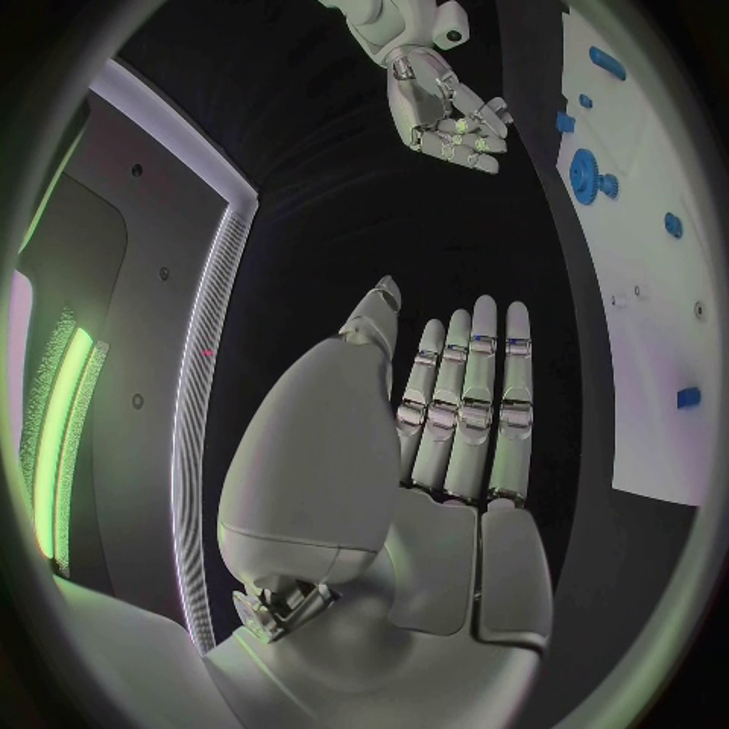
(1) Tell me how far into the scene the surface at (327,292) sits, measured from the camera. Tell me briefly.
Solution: About 805 mm from the camera.
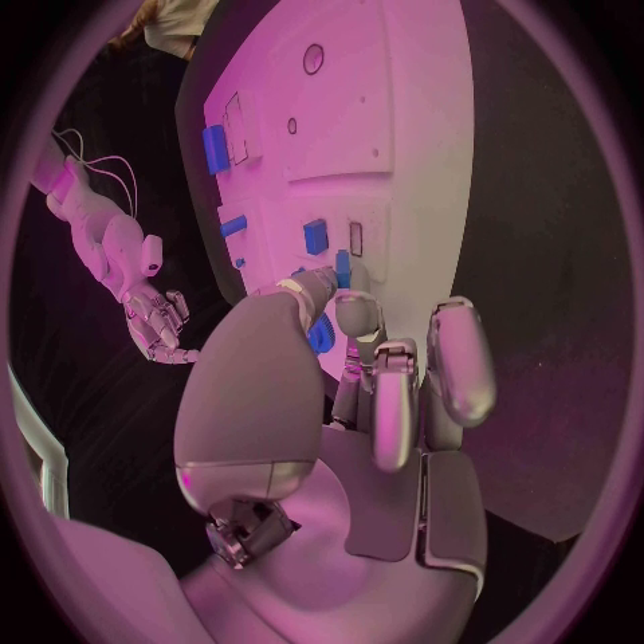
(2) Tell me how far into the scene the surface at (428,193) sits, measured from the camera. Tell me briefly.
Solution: About 95 mm from the camera.
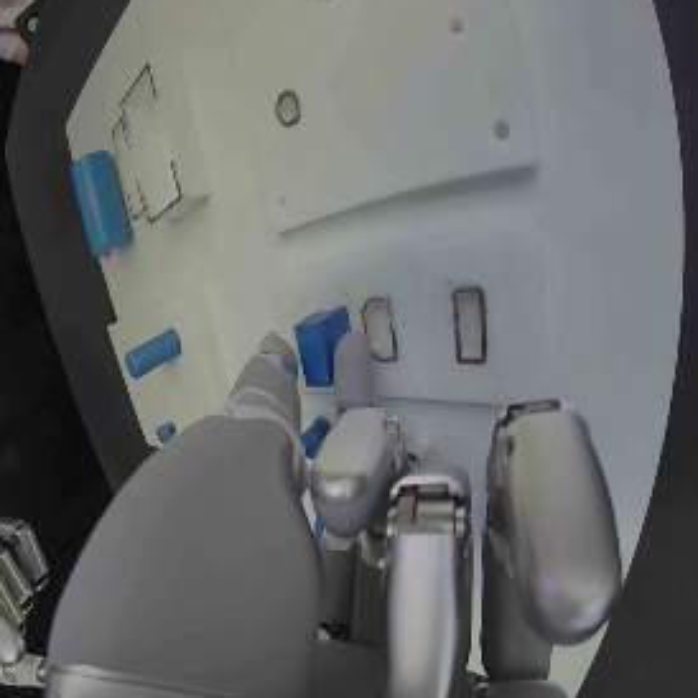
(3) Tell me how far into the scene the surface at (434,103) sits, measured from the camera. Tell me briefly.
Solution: About 112 mm from the camera.
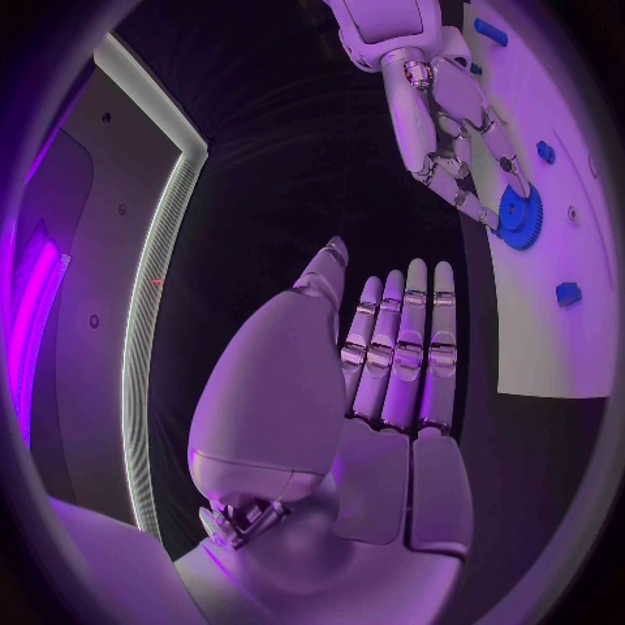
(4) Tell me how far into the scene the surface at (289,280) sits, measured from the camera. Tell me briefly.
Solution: About 690 mm from the camera.
